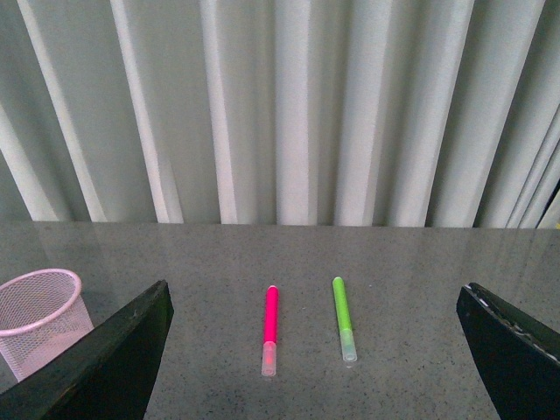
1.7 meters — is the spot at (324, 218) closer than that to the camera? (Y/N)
Y
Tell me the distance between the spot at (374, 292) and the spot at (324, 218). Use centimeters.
23.3 centimeters
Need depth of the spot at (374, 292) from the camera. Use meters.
0.494 meters
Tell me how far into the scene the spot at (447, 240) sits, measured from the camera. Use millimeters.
616 millimeters
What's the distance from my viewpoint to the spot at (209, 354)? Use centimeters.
40.3 centimeters
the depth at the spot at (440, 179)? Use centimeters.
63.2 centimeters
